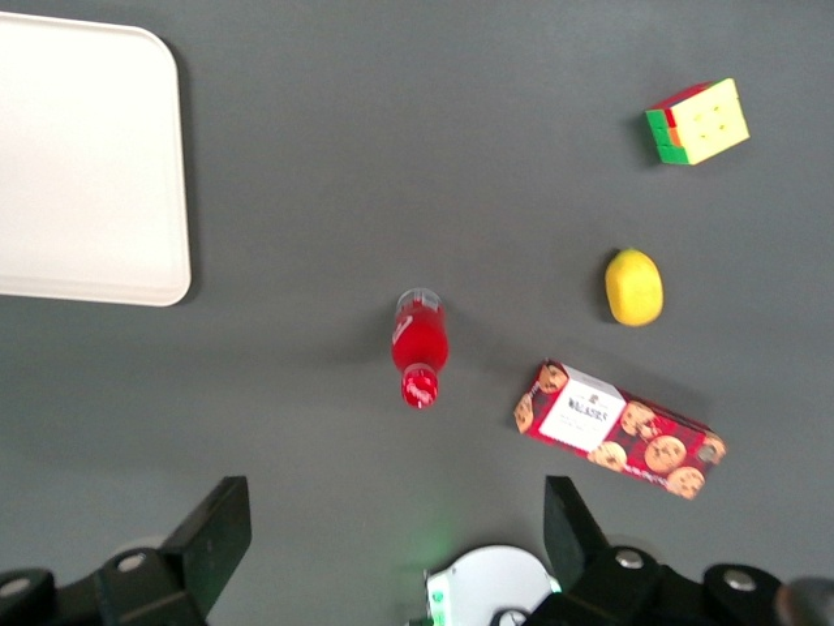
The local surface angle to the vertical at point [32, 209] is 90 deg.
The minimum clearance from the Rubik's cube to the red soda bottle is 10 in.
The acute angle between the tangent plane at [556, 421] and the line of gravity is 89 deg.
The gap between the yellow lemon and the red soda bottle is 7 in.
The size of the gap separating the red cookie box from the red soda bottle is 5 in.
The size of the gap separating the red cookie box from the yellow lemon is 3 in.
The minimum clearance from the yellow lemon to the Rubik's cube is 3 in.
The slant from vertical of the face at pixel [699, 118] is 88 deg.
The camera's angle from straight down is 20 deg.
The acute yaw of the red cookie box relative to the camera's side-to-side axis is 25 deg.
